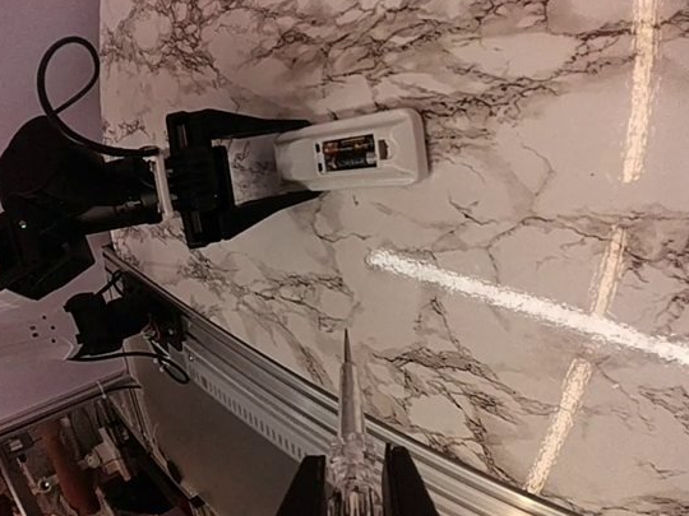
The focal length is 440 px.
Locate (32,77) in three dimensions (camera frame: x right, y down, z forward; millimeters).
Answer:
(-520, -298, 562)

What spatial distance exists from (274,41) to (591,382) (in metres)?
0.344

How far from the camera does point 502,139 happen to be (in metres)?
0.236

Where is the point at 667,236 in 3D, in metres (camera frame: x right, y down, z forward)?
(0.168, -0.010, 0.187)

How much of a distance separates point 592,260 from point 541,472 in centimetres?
16.2

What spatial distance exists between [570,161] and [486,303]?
10.5 centimetres

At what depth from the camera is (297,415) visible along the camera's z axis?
45.0 cm

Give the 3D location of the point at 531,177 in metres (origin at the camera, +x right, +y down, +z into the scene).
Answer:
(0.106, -0.045, 0.231)

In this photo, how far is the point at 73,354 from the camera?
50.3 cm

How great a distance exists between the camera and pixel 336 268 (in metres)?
0.352

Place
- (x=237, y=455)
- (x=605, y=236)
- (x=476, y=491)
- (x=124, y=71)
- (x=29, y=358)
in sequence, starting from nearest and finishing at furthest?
(x=605, y=236) < (x=476, y=491) < (x=29, y=358) < (x=124, y=71) < (x=237, y=455)

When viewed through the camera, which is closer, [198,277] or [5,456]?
[198,277]

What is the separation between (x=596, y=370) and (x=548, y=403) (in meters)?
0.043

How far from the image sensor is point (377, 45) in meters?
0.271

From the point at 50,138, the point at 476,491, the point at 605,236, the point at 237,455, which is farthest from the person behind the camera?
the point at 237,455

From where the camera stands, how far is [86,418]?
1302 mm

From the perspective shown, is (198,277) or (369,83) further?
(198,277)

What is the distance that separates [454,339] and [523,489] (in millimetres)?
135

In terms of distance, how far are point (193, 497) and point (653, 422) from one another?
91.2cm

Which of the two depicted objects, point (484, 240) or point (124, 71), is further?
point (124, 71)

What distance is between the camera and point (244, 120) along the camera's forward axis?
298mm

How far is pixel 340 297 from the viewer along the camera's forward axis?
0.358 metres

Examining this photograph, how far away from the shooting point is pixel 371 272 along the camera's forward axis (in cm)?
32.8
